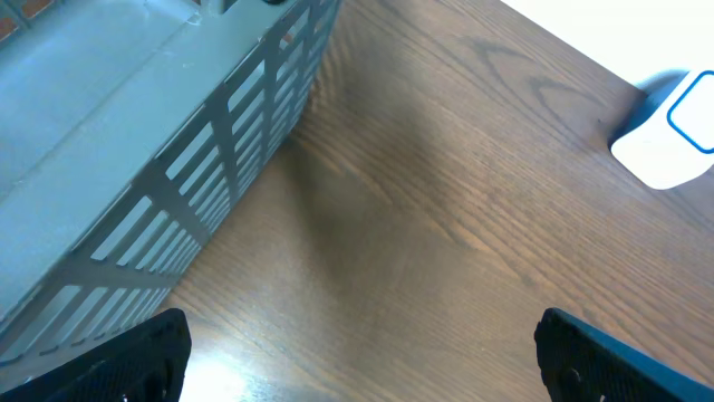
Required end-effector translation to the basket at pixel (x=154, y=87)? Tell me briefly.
Travel 5.0 centimeters left, 5.8 centimeters up and 2.2 centimeters forward.
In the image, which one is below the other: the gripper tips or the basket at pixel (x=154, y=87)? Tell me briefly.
In the image, the gripper tips are below the basket at pixel (x=154, y=87).
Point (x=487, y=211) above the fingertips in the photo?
Yes.
